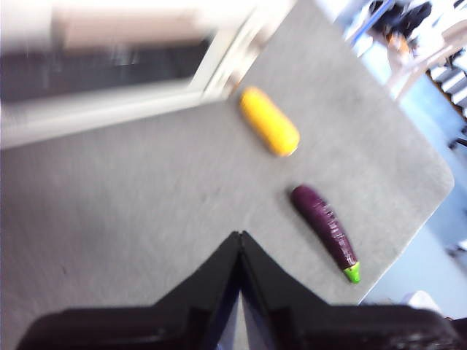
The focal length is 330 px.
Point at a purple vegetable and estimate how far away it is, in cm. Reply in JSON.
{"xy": [326, 227], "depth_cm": 51.0}
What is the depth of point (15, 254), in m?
0.338
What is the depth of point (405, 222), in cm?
64.4
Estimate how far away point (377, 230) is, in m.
0.599
